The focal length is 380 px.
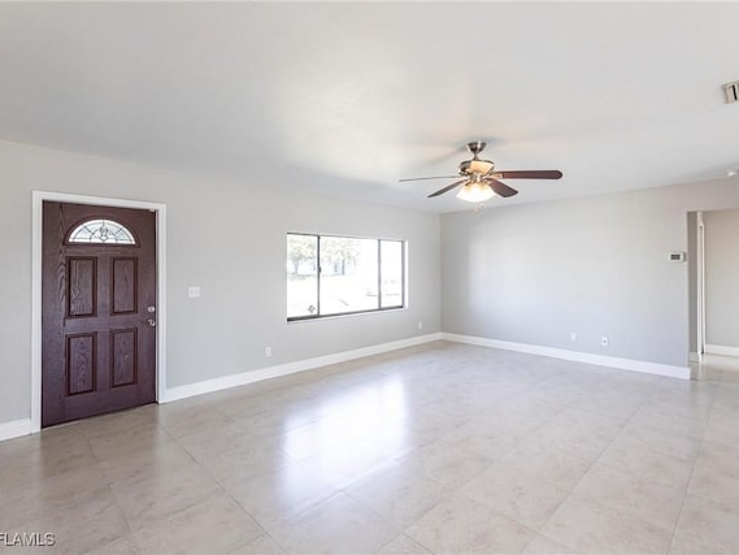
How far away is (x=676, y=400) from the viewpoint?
13.4ft

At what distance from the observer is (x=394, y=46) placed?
6.37 feet

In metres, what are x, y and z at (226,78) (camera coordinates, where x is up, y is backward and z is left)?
(1.21, -2.32, 0.87)

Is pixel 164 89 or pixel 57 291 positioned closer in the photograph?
pixel 164 89

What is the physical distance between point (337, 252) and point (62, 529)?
4502mm

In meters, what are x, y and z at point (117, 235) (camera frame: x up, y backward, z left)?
(0.44, -4.05, 2.65)

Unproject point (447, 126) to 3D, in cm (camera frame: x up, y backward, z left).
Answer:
(121, -301, -63)

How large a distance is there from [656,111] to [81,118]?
169 inches

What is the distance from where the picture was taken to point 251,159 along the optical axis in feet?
13.0

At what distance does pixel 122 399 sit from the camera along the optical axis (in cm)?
409

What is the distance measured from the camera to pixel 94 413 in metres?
3.91

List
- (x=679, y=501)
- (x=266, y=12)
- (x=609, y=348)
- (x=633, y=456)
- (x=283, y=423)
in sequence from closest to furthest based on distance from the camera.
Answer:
(x=266, y=12) → (x=679, y=501) → (x=633, y=456) → (x=283, y=423) → (x=609, y=348)

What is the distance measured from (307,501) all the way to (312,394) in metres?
2.08

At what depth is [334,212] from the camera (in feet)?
19.4

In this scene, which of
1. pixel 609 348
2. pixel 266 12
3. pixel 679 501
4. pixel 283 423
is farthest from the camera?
pixel 609 348

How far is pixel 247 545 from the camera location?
2036mm

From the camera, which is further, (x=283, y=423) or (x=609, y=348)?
(x=609, y=348)

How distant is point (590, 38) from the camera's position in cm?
186

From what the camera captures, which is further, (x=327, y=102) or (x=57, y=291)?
(x=57, y=291)

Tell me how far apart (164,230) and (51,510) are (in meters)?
2.74

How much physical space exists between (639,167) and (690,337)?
8.80 ft

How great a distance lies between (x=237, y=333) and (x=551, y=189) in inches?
187

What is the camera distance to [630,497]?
2372 millimetres
